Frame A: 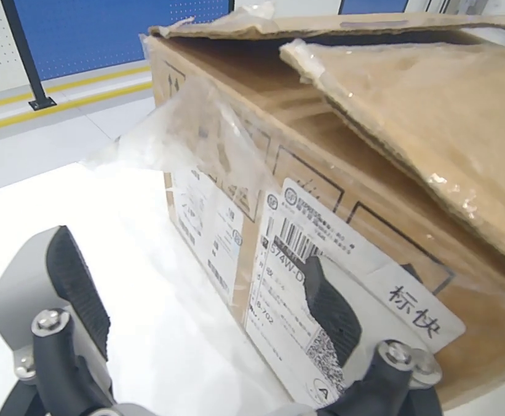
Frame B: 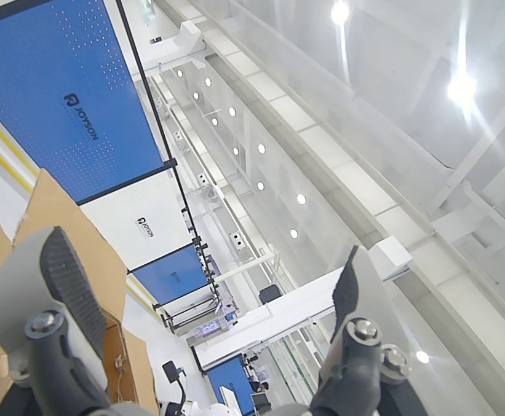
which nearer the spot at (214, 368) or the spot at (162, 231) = spot at (162, 231)
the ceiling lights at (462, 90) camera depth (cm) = 612
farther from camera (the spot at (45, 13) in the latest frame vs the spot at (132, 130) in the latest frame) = spot at (132, 130) in the latest frame
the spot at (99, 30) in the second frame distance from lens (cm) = 175
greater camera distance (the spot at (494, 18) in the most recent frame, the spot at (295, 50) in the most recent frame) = spot at (295, 50) in the most recent frame
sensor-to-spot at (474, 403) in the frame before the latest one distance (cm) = 20
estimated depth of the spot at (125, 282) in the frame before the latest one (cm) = 24
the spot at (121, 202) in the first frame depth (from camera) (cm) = 31
